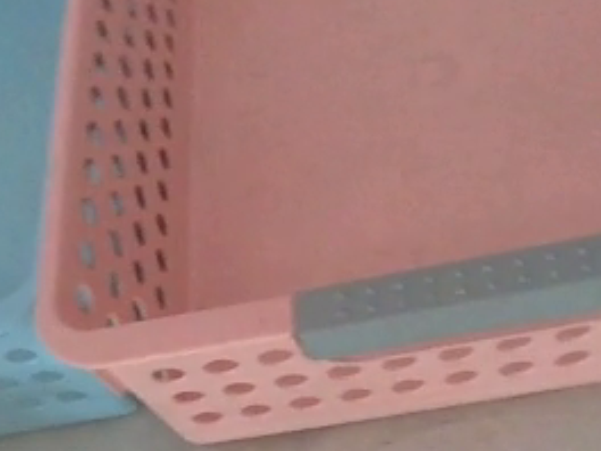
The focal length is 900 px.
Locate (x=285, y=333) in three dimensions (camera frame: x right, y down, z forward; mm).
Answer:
(-3, 24, 194)

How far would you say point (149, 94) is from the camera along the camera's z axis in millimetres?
322

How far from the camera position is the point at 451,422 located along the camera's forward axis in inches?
10.28

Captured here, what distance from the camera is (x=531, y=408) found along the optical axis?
0.257 m

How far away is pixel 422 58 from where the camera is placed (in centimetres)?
34.5

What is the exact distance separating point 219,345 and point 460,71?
177 mm

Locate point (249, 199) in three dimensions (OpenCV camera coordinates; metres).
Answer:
(-0.019, -0.009, 0.327)

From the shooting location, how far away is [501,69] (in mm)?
331

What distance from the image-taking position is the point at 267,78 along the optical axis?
362 millimetres

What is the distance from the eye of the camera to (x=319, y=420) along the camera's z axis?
0.260 meters

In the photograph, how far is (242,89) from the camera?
36.1cm

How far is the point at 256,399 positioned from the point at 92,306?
0.171 ft

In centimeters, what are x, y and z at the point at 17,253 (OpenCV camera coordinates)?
(-11.1, 1.1, 34.6)

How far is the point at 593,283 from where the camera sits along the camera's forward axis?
0.184 m

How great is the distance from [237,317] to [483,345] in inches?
2.57

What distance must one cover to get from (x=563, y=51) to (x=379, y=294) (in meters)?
0.172
